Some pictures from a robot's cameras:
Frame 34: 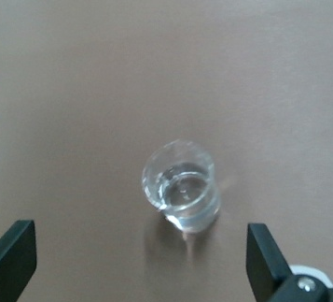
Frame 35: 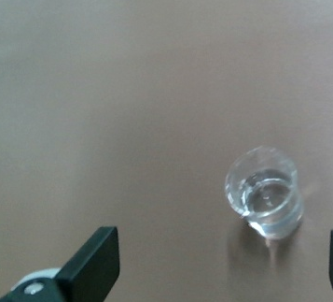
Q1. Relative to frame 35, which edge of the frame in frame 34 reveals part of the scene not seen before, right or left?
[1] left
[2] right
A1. [2]

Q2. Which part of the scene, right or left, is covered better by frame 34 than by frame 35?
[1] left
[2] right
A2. [2]

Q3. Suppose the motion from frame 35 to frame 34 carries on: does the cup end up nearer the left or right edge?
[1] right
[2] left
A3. [2]

